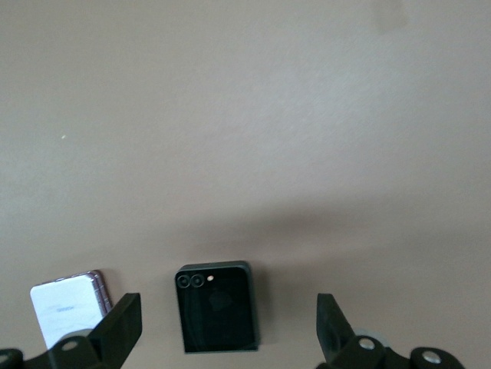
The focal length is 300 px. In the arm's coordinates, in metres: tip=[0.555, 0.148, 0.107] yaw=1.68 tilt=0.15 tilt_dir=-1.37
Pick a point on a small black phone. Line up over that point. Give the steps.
Small black phone: at (215, 291)
Spot straight below the gripper: (255, 241)
Offset right in the picture ≈ -0.035 m
Offset up in the picture ≈ -0.042 m
Picture right, in the arm's axes = (cos(yaw), sin(yaw)) = (cos(1.68), sin(1.68)) = (-0.109, 0.994)
Picture up, in the arm's axes = (-sin(yaw), cos(yaw)) = (-0.994, -0.109)
Move = offset right · picture right + offset up · picture up = -0.035 · (-0.109, 0.994) + (-0.042) · (-0.994, -0.109) = (0.046, -0.030) m
Goal = tip + move = (0.555, 0.148) + (0.046, -0.030) = (0.601, 0.118) m
Distance to move = √(0.046² + (-0.030)²) = 0.055 m
Lined up before the move (within 0.02 m)? 0.055 ≥ 0.02, so no
